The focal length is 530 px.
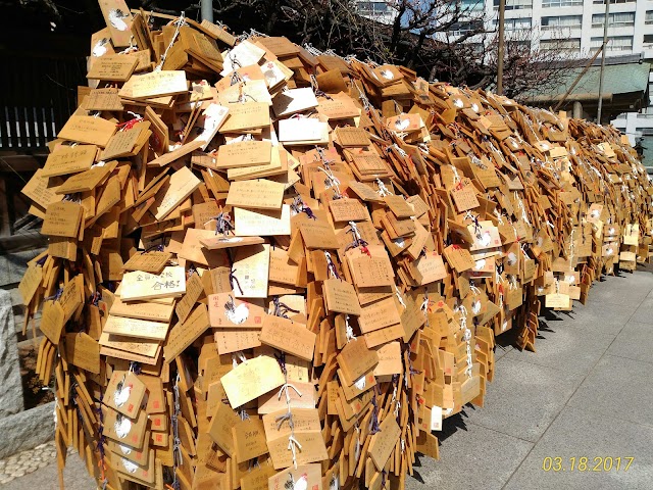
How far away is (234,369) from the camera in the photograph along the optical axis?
1968mm

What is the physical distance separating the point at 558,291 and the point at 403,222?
3.16m

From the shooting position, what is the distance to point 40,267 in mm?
2279

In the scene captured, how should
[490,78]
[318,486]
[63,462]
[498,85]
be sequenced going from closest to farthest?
[318,486] → [63,462] → [498,85] → [490,78]

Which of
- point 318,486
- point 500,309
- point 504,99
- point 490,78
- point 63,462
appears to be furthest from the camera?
point 490,78

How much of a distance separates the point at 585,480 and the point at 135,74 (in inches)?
126

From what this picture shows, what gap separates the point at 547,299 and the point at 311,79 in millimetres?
3319

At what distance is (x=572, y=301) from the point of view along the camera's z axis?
638 cm

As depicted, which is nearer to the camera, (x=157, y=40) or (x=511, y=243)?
(x=157, y=40)

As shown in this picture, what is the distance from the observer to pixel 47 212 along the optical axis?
2.11 m

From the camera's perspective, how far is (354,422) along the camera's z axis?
2.13m

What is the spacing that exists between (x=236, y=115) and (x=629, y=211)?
727cm

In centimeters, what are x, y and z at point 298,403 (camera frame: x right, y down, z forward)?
(-11, 60, 201)

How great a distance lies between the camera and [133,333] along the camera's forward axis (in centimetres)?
204

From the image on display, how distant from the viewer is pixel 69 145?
7.51 feet

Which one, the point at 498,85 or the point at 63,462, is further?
the point at 498,85

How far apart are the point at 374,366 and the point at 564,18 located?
65.7m

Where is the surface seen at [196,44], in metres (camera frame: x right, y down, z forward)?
(-0.56, -0.86, 2.27)

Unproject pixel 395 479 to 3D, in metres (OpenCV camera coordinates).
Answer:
(0.33, 1.13, 2.56)

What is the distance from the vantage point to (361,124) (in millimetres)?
2801

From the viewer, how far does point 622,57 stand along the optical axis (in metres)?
17.0

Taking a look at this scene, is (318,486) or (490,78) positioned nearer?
(318,486)

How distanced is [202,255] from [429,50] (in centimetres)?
782
